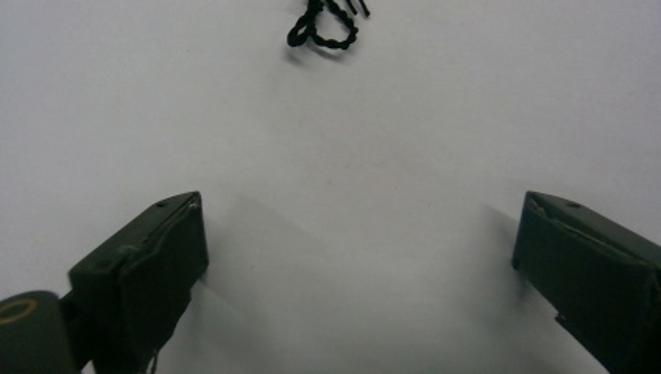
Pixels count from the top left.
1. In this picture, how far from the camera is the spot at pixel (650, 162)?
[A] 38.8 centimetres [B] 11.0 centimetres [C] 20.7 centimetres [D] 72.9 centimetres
B
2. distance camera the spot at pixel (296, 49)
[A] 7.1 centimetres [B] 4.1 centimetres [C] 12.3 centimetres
C
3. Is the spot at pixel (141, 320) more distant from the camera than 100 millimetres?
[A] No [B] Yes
A
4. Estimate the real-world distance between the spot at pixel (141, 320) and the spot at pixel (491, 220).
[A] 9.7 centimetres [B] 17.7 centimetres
A
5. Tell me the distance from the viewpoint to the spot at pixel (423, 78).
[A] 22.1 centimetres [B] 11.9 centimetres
B
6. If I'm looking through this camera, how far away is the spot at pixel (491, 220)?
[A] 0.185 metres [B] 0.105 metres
B
